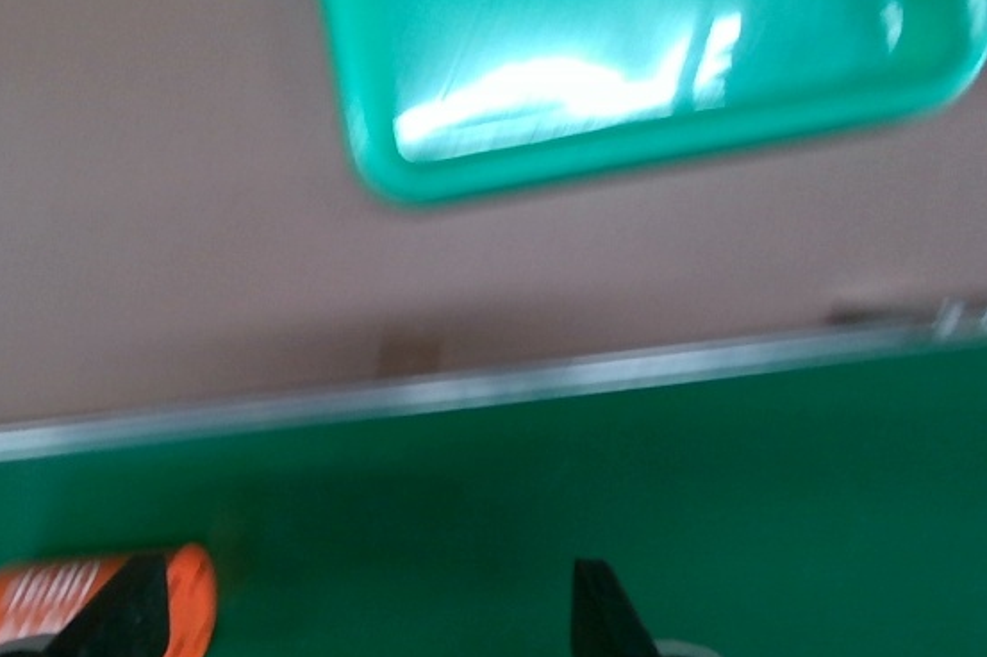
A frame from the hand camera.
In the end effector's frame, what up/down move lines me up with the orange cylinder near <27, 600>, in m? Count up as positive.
-0.052
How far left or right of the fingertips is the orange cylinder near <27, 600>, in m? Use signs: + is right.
-0.134
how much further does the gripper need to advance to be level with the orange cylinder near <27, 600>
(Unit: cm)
8.4
